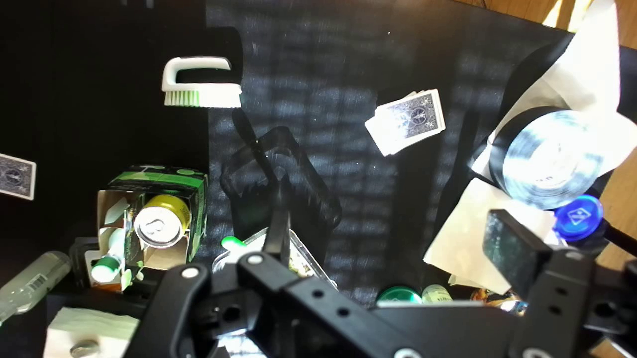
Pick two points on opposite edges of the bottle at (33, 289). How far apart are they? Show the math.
True size ≈ 4.9 cm
Opposite edges: (20, 273), (41, 299)
Apparent size = √((41 - 20)² + (299 - 273)²) = 33 px
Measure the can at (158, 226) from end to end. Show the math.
True size ≈ 6.6 cm
Opposite edges: (147, 243), (178, 198)
Apparent size = √((178 - 147)² + (243 - 198)²) = 55 px
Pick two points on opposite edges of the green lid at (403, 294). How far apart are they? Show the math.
True size ≈ 6.8 cm
Opposite edges: (381, 293), (419, 295)
Apparent size = √((419 - 381)² + (295 - 293)²) = 38 px
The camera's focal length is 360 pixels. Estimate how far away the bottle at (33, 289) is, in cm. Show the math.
Distance = focal length × true size / apparent size = 360 × 4.9 / 33 = 53.5 cm
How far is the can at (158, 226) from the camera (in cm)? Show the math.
Distance = focal length × true size / apparent size = 360 × 6.6 / 55 = 43.2 cm
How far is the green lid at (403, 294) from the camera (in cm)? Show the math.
Distance = focal length × true size / apparent size = 360 × 6.8 / 38 = 64.4 cm
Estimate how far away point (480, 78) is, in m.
0.563
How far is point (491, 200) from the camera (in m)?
0.623
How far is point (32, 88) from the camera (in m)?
0.526
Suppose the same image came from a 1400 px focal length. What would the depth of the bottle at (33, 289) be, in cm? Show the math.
Distance = focal length × true size / apparent size = 1400 × 4.9 / 33 = 207.9 cm
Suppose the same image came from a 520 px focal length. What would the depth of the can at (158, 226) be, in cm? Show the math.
Distance = focal length × true size / apparent size = 520 × 6.6 / 55 = 62.4 cm
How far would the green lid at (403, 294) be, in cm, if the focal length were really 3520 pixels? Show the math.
Distance = focal length × true size / apparent size = 3520 × 6.8 / 38 = 629.9 cm
